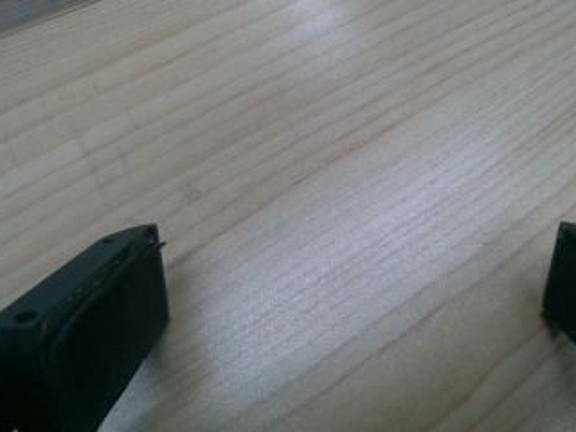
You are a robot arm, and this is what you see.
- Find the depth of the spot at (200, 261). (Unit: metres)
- 0.104 metres
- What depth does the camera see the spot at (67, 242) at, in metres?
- 0.109 metres
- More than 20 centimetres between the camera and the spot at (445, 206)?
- No
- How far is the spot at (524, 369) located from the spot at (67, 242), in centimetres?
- 12.0 centimetres
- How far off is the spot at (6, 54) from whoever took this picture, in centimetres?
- 14.0 centimetres
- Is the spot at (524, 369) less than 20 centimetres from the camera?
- Yes
